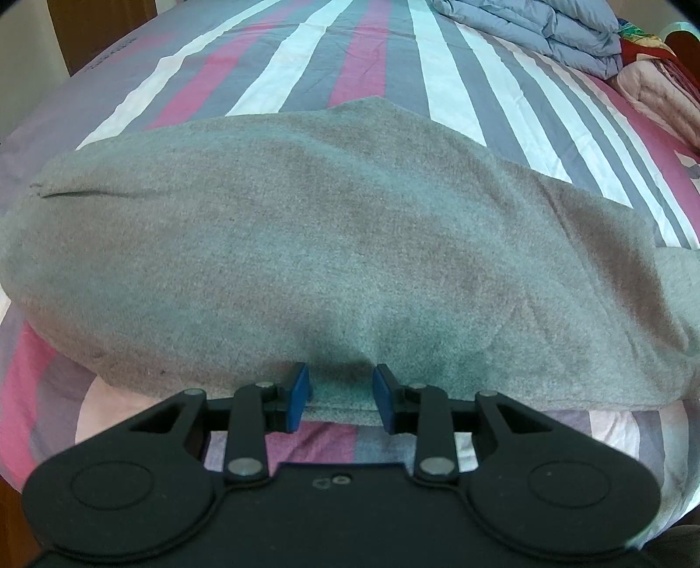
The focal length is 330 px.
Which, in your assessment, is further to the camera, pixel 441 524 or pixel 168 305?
pixel 168 305

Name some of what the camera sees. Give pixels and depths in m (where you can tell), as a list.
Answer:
- bed sheet (350, 65): 0.340 m
- folded blue-grey quilt (538, 31)

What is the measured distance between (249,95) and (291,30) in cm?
27.5

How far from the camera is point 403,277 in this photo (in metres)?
0.161

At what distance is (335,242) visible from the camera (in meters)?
0.170

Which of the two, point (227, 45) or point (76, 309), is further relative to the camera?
point (227, 45)

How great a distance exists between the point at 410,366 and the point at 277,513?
0.109 m

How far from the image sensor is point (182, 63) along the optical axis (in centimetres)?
34.6

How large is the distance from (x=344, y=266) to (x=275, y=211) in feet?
0.176

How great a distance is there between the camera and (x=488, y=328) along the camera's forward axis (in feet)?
0.510

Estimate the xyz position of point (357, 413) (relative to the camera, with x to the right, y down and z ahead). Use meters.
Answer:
(0.008, 0.051, 0.140)

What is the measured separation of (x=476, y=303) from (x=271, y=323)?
0.342ft

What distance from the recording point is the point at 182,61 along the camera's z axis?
0.351 meters

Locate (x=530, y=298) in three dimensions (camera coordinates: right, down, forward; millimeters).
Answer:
(107, -1, 159)

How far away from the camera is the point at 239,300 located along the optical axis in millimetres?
154

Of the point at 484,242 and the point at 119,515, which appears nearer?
the point at 119,515

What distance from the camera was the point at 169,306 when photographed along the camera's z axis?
6.10 inches

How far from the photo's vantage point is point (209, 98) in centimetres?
29.1
